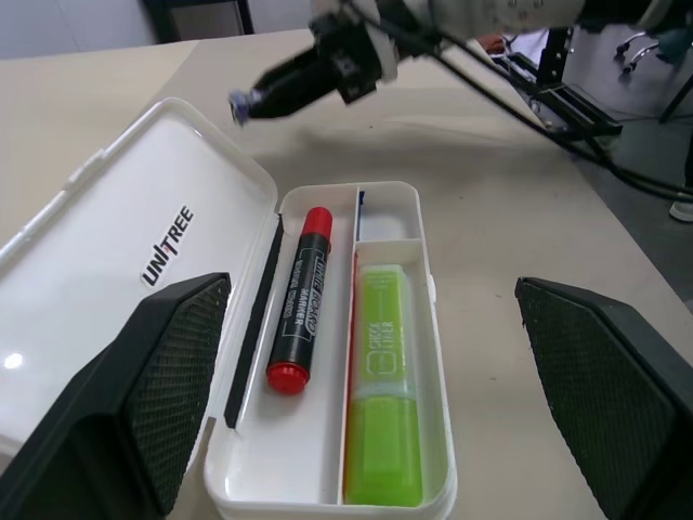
Looking at the spot at pixel (86, 23) and the spot at pixel (574, 417), the one further back is the spot at pixel (86, 23).
The z-distance from the camera to the spot at pixel (473, 140) is 32.3 cm.
In this image, the depth of the spot at pixel (446, 424) is roughly 15.6 cm.
